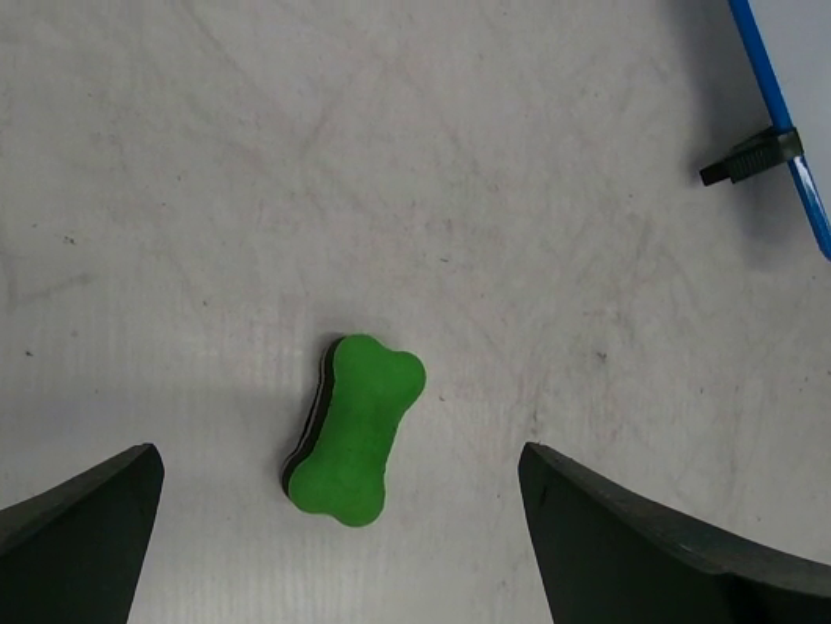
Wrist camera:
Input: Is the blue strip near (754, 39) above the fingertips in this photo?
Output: Yes.
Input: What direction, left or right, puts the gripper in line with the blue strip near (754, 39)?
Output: Right, no doubt.
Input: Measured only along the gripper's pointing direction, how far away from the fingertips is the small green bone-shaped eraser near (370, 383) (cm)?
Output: About 7.0 cm.
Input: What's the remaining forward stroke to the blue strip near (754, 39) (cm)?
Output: Looks like 20.9 cm.
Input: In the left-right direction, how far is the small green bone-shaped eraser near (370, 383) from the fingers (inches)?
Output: Probably 0.4 in right.
